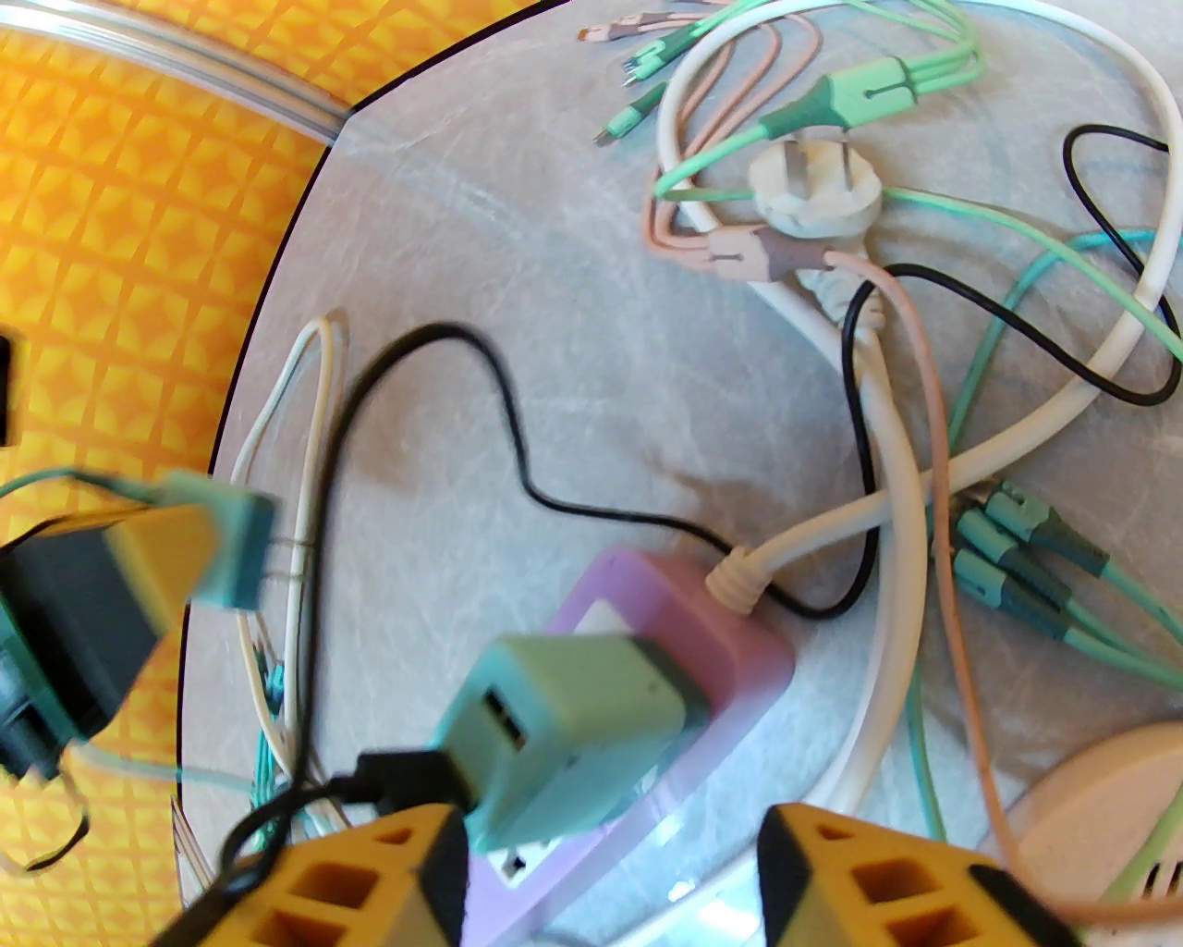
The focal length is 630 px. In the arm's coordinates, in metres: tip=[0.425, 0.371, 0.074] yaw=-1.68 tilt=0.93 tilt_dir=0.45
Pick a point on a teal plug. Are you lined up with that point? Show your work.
Teal plug: pixel (560, 728)
Going straight down, the gripper lands at: (765, 759)
Offset right in the picture ≈ -0.006 m
Offset up in the picture ≈ 0.014 m
Picture right, in the arm's axes = (cos(yaw), sin(yaw)) = (cos(-1.68), sin(-1.68)) = (-0.109, -0.994)
Picture up, in the arm's axes = (-sin(yaw), cos(yaw)) = (0.994, -0.109)
Move = offset right × picture right + offset up × picture up = -0.006 × (-0.109, -0.994) + 0.014 × (0.994, -0.109) = (0.015, 0.004) m
New position = tip + move = (0.425, 0.371) + (0.015, 0.004) = (0.440, 0.375) m
Length of the move = √(0.015² + 0.004²) = 0.016 m
Lined up (within 0.02 m)? 0.016 < 0.02, so yes
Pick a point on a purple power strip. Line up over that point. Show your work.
Purple power strip: pixel (741, 666)
Going straight down, the gripper lands at: (765, 759)
Offset right in the picture ≈ 0.006 m (as if seen from straight overhead; perspective puts the point's pixel left of the landing spot)
Offset up in the picture ≈ 0.024 m
Picture right, in the arm's axes = (cos(yaw), sin(yaw)) = (cos(-1.68), sin(-1.68)) = (-0.109, -0.994)
Picture up, in the arm's axes = (-sin(yaw), cos(yaw)) = (0.994, -0.109)
Move = offset right × picture right + offset up × picture up = 0.006 × (-0.109, -0.994) + 0.024 × (0.994, -0.109) = (0.023, -0.009) m
New position = tip + move = (0.425, 0.371) + (0.023, -0.009) = (0.448, 0.362) m
Length of the move = √(0.023² + (-0.009)²) = 0.025 m
Lined up before moving (within 0.02 m)? 0.025 ≥ 0.02, so no
